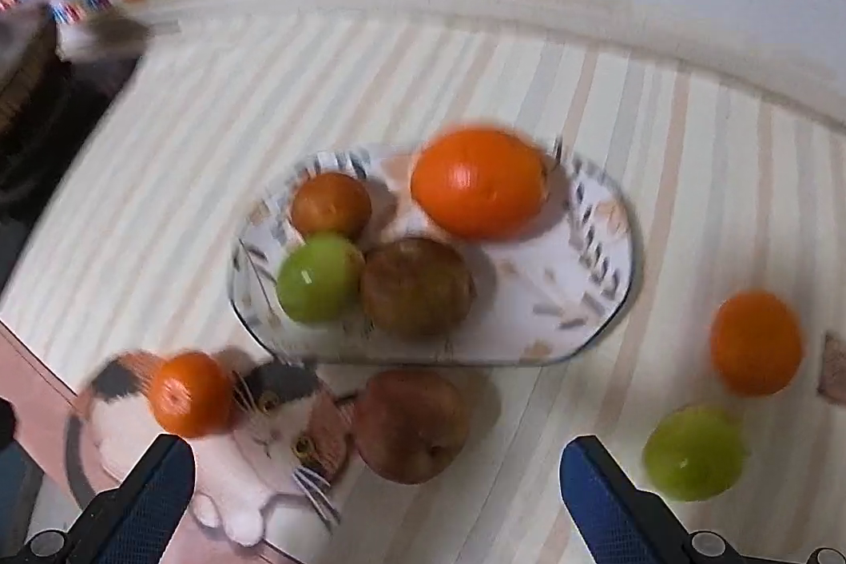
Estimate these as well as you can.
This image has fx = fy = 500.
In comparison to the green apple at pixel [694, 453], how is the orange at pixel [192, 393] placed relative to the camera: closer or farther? farther
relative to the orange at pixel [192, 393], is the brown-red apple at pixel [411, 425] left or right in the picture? right
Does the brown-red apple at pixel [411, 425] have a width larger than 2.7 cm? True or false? true
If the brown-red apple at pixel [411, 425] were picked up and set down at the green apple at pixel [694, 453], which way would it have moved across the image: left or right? right
